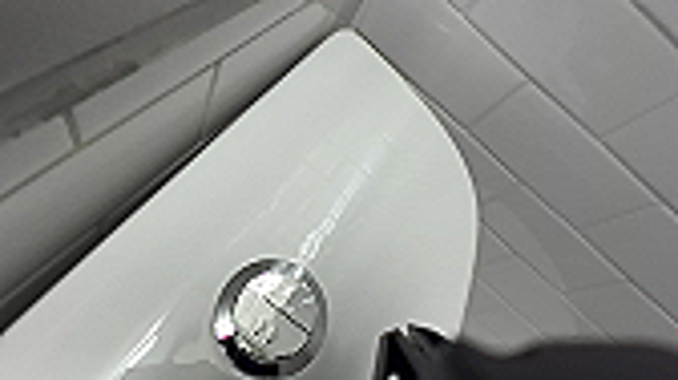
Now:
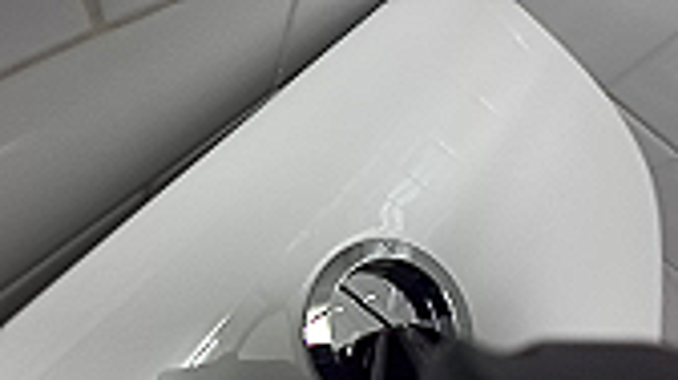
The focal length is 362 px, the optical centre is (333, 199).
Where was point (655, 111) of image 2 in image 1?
[502, 146]
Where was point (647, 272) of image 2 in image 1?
[462, 274]
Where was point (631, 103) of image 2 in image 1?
[487, 139]
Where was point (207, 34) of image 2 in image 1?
[142, 123]
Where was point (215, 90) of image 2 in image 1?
[150, 152]
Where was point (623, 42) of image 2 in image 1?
[476, 96]
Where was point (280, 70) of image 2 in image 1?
[204, 126]
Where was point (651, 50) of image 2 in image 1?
[494, 104]
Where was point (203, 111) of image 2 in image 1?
[141, 167]
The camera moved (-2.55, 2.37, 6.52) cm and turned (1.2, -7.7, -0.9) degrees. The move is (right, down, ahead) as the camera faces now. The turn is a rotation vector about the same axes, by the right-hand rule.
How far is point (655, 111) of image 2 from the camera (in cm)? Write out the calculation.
In image 1: (502, 146)
Lens distortion: small
With the camera's turn undone = (502, 146) rotated by (-1.2, 7.7, 0.9) degrees = (566, 153)
Disparity in x = 566 − 655 = -89 px
Pixels from centre = 566 − 333 = 233 px
Depth = (focal length × move right − pixels from centre × move ahead) / disparity = (362 × (-2.55) − 233 × 6.52) / (-89) = (-923.1 − 1519.16) / (-89) = -2442.26 / (-89) = 27.4 cm
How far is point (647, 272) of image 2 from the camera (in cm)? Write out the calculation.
In image 1: (462, 274)
Lens distortion: small
With the camera's turn undone = (462, 274) rotated by (-1.2, 7.7, 0.9) degrees = (519, 289)
Disparity in x = 519 − 647 = -128 px
Pixels from centre = 519 − 333 = 186 px
Depth = (focal length × move right − pixels from centre × move ahead) / disparity = (362 × (-2.55) − 186 × 6.52) / (-128) = (-923.1 − 1212.72) / (-128) = -2135.82 / (-128) = 16.7 cm
